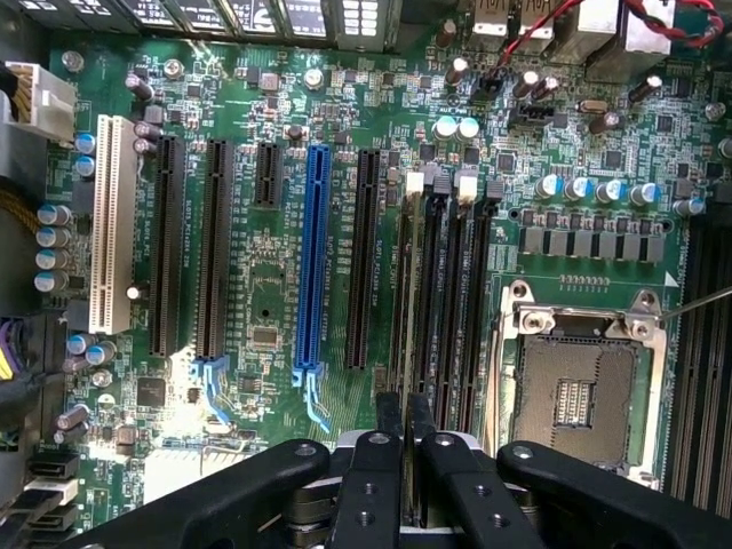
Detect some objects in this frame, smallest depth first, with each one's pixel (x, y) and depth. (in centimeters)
white plastic connector: [53, 100], 16.6 cm
white plastic connector: [414, 180], 17.0 cm
white plastic connector: [112, 236], 17.3 cm
green motherboard: [589, 180], 18.3 cm
white plastic connector: [69, 488], 18.6 cm
white plastic connector: [166, 470], 18.7 cm

